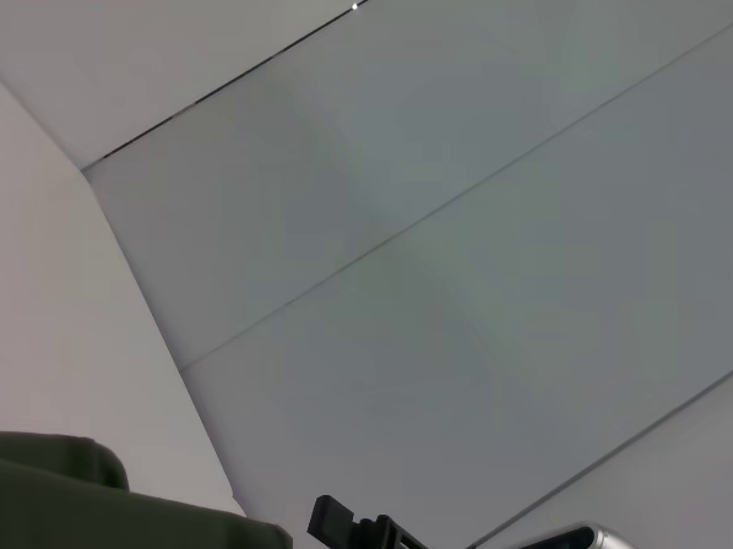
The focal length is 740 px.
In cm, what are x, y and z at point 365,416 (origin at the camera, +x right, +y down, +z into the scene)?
(-0.1, 16.8, 87.9)

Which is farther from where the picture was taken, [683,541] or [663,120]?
[663,120]

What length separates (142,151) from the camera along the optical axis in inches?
45.28

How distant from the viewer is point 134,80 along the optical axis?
1093 millimetres

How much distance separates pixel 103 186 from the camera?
113.4 cm

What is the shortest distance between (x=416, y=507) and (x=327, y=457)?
0.117 m

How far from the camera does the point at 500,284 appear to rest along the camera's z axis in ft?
3.041

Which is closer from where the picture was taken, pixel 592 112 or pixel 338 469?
pixel 338 469

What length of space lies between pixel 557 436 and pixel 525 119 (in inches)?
17.84

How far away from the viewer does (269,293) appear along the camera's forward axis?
98.7cm

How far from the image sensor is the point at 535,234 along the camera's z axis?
3.126ft

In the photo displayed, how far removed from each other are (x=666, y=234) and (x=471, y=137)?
291 mm

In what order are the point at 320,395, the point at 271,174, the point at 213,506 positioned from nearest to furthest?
the point at 213,506
the point at 320,395
the point at 271,174

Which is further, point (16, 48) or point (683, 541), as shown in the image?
point (16, 48)

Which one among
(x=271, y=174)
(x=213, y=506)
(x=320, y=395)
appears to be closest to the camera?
(x=213, y=506)

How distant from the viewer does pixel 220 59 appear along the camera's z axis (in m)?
1.149

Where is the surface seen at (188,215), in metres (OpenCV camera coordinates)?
(-0.257, -0.086, 1.077)

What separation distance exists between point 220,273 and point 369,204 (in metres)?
0.226

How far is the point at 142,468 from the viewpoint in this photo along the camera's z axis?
2.014ft

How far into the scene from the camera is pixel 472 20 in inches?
45.81

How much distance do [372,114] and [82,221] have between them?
0.434 metres

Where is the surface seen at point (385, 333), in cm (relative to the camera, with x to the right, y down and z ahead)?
(2.4, 7.4, 92.4)

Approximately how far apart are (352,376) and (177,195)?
0.404m
